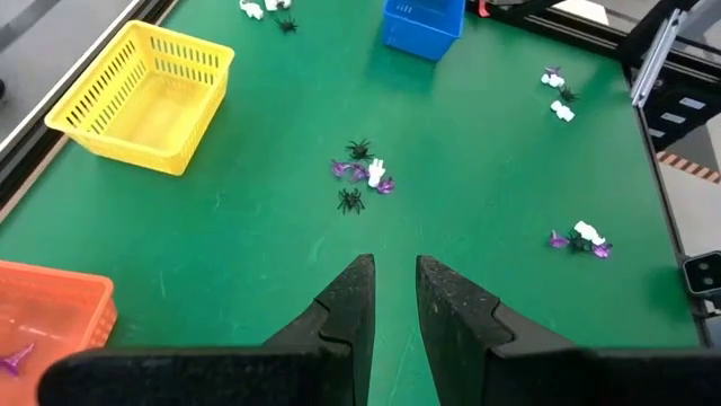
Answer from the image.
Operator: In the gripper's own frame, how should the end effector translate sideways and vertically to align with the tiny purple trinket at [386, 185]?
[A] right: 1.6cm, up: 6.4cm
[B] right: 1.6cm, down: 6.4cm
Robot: [B]
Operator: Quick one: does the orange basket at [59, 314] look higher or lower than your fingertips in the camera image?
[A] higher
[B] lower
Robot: [B]
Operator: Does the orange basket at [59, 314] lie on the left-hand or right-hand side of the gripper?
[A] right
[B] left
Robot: [B]
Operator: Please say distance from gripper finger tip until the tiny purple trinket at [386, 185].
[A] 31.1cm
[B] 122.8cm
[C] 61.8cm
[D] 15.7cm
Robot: [A]
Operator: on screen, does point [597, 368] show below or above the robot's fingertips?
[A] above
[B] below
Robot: [B]
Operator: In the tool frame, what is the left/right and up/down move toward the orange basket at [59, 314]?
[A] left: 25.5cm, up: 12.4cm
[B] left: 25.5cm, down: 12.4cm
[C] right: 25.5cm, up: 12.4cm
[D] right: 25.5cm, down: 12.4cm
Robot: [B]
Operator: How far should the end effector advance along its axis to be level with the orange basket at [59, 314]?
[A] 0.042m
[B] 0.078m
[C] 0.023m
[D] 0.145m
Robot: [D]
